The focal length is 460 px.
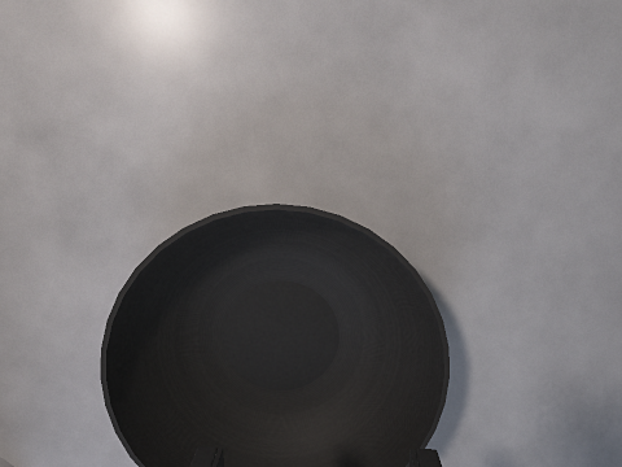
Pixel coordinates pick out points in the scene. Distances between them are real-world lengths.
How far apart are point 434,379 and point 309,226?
116 millimetres

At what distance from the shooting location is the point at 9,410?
0.320 m

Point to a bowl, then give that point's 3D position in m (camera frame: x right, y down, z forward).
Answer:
[275,345], at (-0.024, 0.075, 0.311)

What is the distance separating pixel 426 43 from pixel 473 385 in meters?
0.231

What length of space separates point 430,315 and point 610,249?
14.6 cm

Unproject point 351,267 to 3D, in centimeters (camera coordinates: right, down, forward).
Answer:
(2.6, 2.2, 29.1)

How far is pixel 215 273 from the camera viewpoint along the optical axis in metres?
0.294

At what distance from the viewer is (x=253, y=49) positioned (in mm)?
280

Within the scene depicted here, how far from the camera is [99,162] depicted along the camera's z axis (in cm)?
29.0

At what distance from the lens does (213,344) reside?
30.9 centimetres

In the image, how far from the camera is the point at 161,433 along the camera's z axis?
0.285m

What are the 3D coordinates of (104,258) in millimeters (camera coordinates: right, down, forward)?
(-134, 16, 302)

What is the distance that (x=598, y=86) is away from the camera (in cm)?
28.8

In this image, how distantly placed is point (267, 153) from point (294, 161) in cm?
1.8

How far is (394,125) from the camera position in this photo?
290mm
